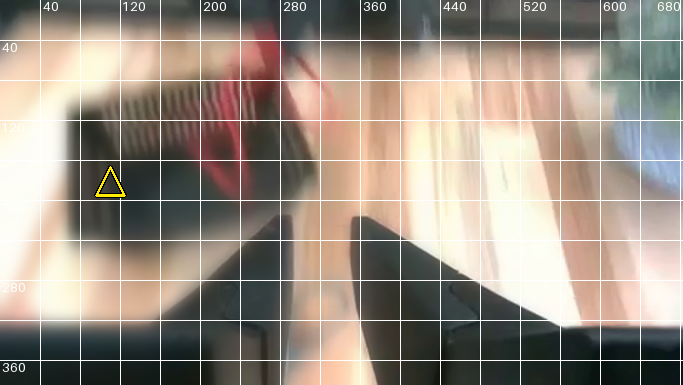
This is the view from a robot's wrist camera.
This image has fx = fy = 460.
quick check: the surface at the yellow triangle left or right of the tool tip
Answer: left
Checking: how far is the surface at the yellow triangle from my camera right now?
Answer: roughly 33.0 centimeters
